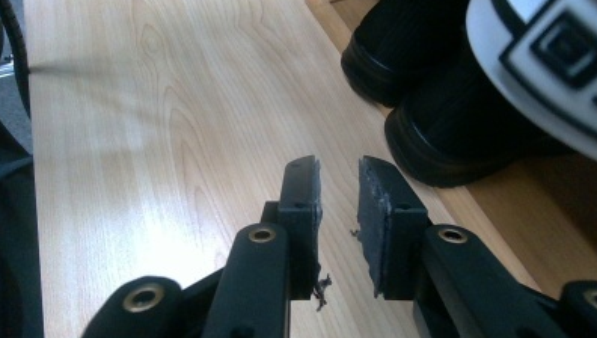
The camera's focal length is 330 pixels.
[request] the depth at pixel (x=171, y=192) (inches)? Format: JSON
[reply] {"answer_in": 10.9}
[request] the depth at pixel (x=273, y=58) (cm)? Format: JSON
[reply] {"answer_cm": 34.4}
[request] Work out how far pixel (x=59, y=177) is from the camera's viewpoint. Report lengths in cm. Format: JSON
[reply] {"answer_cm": 28.3}
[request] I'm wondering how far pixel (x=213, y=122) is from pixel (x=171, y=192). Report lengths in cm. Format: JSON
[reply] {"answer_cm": 7.5}
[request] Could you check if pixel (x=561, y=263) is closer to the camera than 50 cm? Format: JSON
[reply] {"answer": true}
